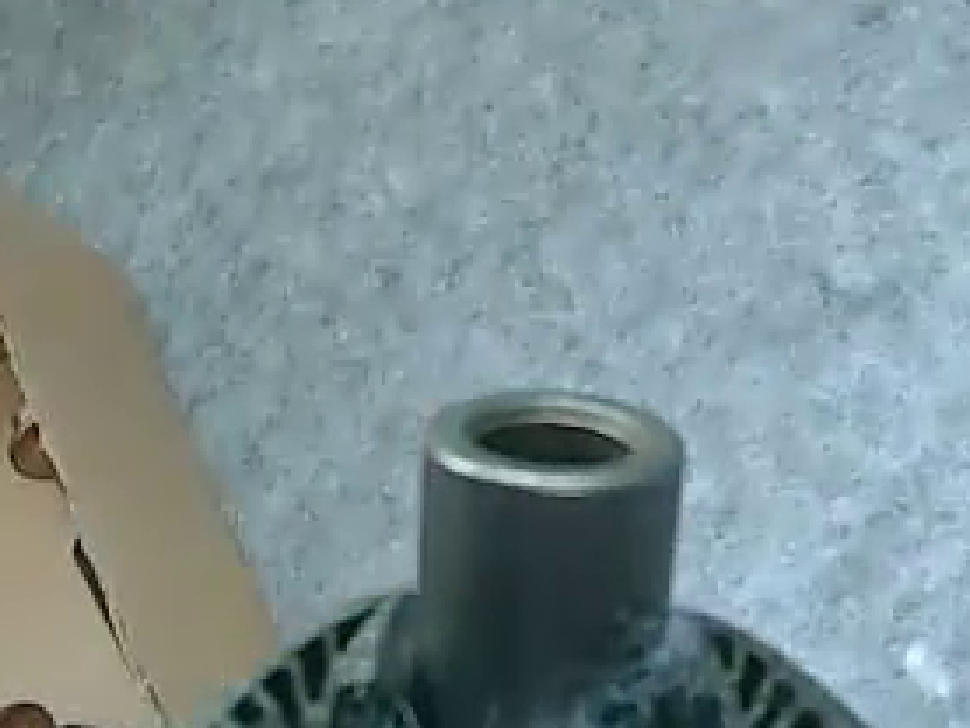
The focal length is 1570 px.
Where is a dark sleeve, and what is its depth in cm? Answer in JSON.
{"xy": [548, 523], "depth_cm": 10.7}
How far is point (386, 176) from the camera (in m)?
0.31
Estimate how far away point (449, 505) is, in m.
0.11
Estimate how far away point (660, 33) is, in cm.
29.7
